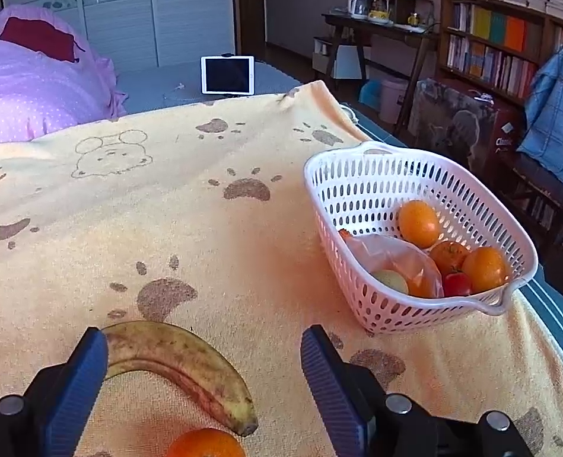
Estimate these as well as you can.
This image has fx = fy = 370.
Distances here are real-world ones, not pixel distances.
Q1. How far would I have to move to get from the point at (6,175) to the point at (371,186) in a straight line?
A1. About 42.2 cm apart.

Q2. The point at (278,97) is how far from the point at (436,248)?
A2. Around 37.3 cm, point to point.

Q3. Depth check: which is nearer the camera, the point at (124,44) or the point at (371,186)?
A3. The point at (371,186) is closest.

Q4. Based on this photo, what's the distance between the point at (8,284) and the point at (406,28)?
A4. roughly 253.4 cm

Q5. Quick one: depth of the point at (436,248)?
A5. Its depth is about 28.5 cm.

Q6. What's the z-distance of the point at (406,28) from the camera?
A6. 206.9 cm, roughly.

Q7. What's the z-distance of the point at (278,97) from the camera?
A7. It's roughly 55.6 cm from the lens.

